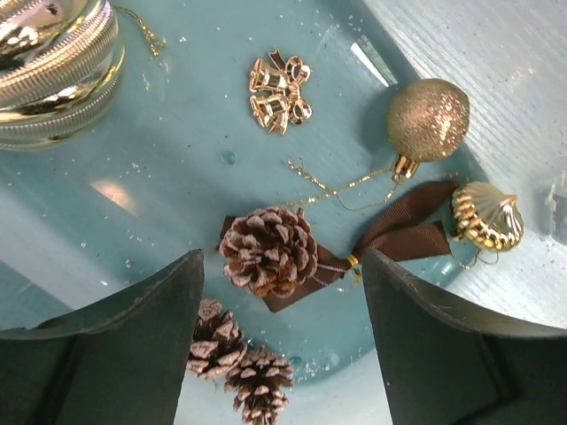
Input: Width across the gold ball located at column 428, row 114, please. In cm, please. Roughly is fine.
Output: ~4 cm
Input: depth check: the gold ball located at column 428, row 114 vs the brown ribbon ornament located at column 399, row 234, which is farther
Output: The brown ribbon ornament
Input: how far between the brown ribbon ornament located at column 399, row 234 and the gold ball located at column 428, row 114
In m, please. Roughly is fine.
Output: ~0.07 m
